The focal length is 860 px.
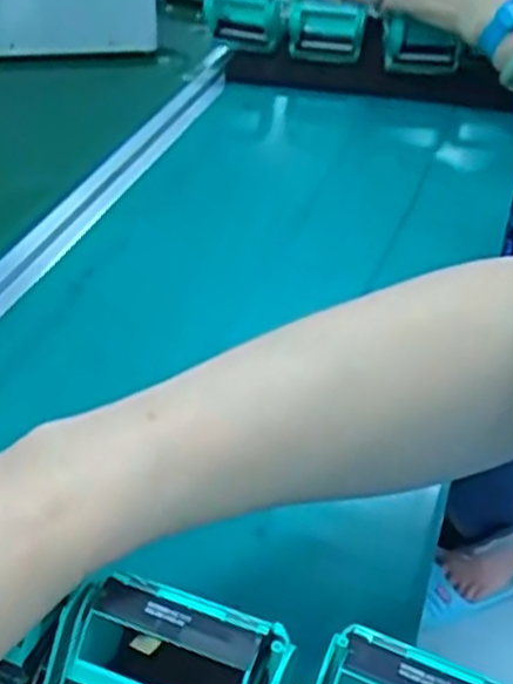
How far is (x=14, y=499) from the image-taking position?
0.276 m

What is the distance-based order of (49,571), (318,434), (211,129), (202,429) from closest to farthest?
1. (49,571)
2. (202,429)
3. (318,434)
4. (211,129)

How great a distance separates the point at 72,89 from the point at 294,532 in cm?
77.4

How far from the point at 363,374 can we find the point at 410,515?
11.8cm

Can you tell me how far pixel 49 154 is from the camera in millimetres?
1138

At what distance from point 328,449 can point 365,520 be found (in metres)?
0.097

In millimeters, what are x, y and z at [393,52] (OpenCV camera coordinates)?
(149, -316, 947)

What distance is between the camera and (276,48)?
969 millimetres

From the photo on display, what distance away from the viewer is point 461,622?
1.210 meters

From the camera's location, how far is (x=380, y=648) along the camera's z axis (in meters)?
0.294

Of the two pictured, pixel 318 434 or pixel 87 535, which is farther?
pixel 318 434

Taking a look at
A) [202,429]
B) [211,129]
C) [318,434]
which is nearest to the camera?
[202,429]

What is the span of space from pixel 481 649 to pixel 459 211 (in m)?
0.651

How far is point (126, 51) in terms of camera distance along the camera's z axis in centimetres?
100.6

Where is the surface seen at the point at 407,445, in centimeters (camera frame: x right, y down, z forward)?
(6.1, 4.2, 34.5)

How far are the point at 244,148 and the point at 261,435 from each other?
625mm

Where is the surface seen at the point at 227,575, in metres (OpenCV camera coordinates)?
(-0.014, 0.115, 0.417)

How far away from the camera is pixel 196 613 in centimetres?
29.7

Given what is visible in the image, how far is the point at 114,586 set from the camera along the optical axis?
30.4 centimetres

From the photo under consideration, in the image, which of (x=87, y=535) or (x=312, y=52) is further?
(x=312, y=52)

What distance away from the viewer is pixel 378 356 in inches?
13.07

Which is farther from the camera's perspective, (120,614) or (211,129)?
(211,129)

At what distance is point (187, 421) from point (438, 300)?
0.116 meters
